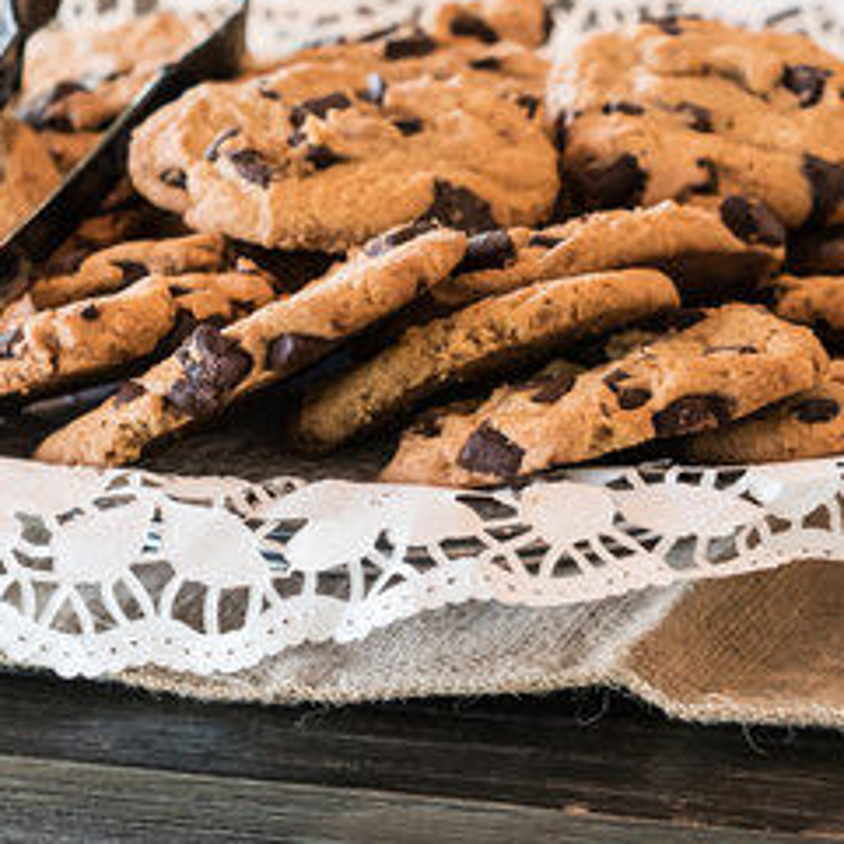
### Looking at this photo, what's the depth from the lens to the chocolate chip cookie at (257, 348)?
about 59.3 centimeters

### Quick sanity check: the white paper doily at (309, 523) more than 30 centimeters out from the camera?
yes

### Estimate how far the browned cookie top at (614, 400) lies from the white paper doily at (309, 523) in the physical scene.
about 5.7 centimeters

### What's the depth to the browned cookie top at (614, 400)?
about 58.9 centimeters

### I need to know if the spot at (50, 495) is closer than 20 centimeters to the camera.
no

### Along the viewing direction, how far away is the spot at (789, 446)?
about 60.5 centimeters

